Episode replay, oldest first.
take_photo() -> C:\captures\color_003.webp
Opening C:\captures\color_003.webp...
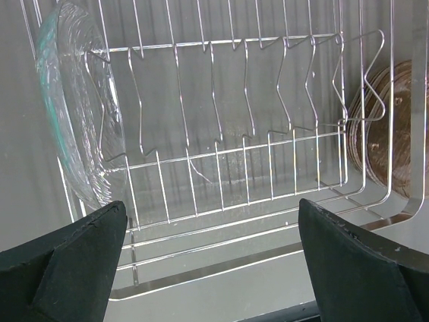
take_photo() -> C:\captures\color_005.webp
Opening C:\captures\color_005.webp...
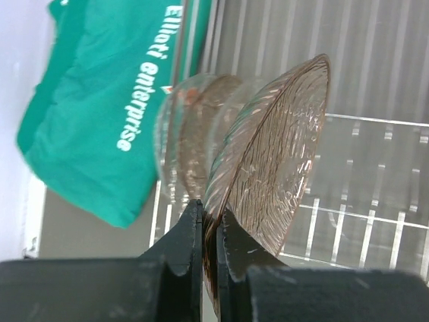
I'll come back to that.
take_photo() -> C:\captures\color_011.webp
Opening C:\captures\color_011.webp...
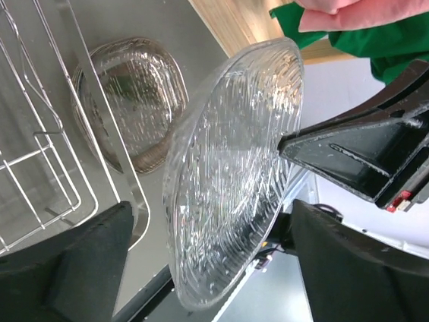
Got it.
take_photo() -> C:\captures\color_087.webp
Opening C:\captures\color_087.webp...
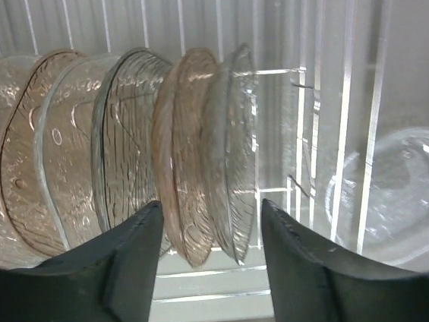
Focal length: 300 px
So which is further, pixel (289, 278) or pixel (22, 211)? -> pixel (22, 211)
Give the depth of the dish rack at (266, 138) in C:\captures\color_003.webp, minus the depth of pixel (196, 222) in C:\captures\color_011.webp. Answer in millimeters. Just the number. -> 209
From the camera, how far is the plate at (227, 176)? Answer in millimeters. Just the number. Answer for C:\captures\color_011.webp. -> 170
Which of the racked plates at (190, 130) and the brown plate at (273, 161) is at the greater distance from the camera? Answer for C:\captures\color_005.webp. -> racked plates
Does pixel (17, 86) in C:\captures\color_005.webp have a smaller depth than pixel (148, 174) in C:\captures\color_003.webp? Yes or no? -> no
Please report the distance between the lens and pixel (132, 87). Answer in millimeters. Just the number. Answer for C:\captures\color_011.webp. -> 340
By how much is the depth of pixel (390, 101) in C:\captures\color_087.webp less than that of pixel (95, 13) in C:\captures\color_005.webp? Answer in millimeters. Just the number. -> 112
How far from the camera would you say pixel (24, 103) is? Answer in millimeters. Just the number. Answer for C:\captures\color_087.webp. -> 161
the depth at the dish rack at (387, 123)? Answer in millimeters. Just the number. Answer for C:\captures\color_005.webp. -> 351
